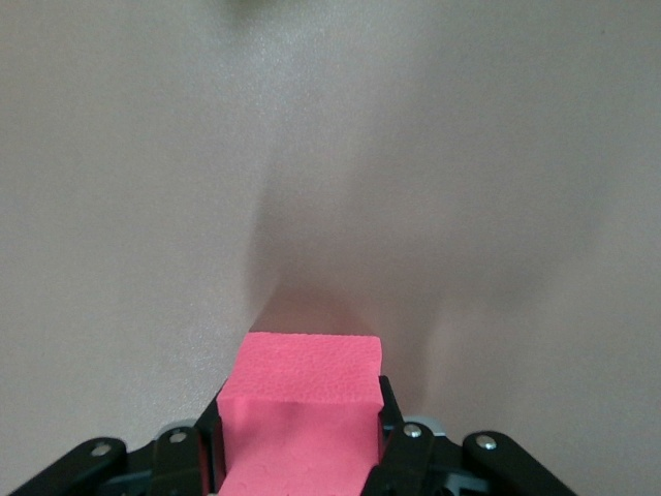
Give me the depth of pixel (522, 238). 173 millimeters.
How far from the camera would you say pixel (448, 327) is? 181 millimeters.
Which of pixel (238, 366) or pixel (334, 300) is the shorter distance from the camera? Pixel (238, 366).
Less than 80 millimeters between the lens and pixel (270, 465)? (yes/no) No.
What's the length of the vector from pixel (522, 238) to pixel (469, 16)? 94 millimeters.
Estimate how far from the lens pixel (469, 16) is. 159 millimeters.
Is pixel (284, 64) in excess of 100 millimeters from the lens? (yes/no) Yes.
